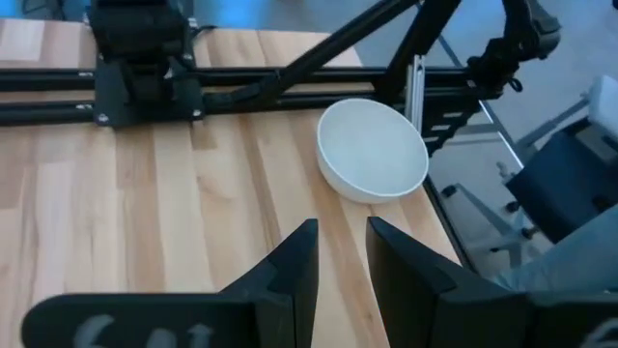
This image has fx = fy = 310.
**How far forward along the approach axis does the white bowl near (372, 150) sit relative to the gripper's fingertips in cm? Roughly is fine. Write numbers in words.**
Thirty-four centimetres

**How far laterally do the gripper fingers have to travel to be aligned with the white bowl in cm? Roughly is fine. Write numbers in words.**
Eight centimetres right

